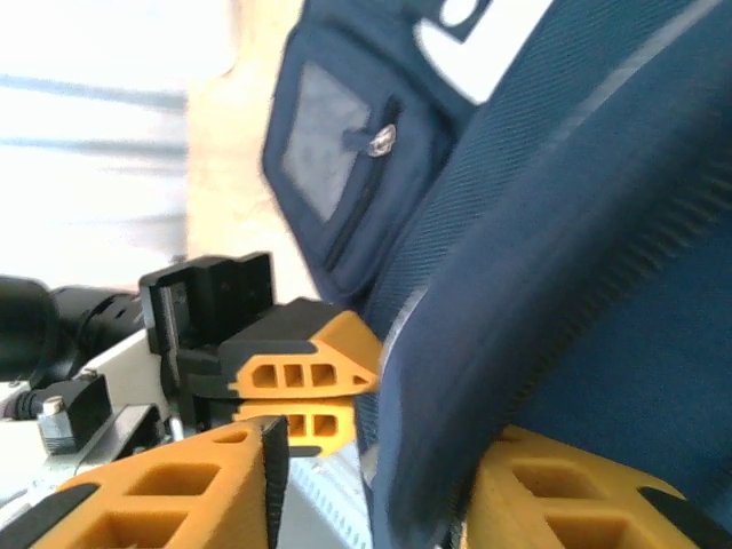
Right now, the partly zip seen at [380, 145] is 0.164 m from the gripper tips.
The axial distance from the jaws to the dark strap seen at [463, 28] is 0.148 m.
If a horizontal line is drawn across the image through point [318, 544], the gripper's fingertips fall above it.
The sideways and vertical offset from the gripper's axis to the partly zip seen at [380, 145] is 0.006 m right and 0.027 m up.
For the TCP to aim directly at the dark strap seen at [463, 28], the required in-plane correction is 0.040 m right and 0.079 m up.
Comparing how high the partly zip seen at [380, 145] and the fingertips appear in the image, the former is higher.
